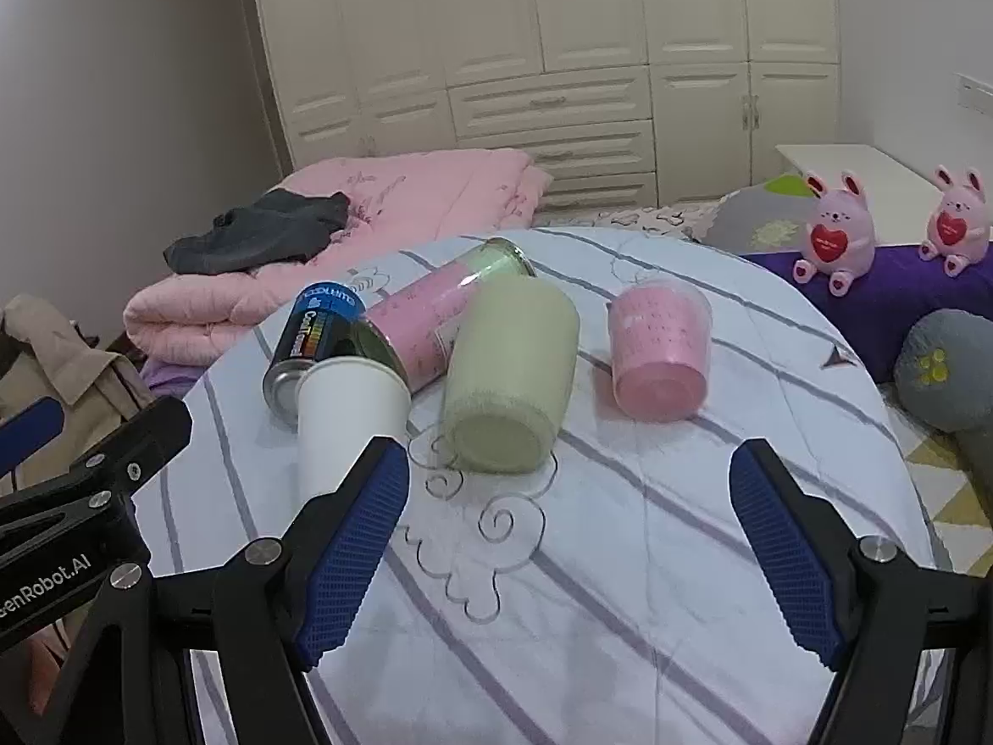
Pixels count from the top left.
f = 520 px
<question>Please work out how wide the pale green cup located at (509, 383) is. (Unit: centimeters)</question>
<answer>7.0 cm</answer>
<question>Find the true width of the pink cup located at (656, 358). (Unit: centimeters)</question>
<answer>5.9 cm</answer>
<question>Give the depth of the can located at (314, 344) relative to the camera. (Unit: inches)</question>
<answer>12.7 in</answer>
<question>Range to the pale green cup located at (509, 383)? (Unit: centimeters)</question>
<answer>26.7 cm</answer>
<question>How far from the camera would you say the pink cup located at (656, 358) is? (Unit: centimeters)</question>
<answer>28.4 cm</answer>
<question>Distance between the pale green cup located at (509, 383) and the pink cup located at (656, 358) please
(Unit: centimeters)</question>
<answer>8.1 cm</answer>
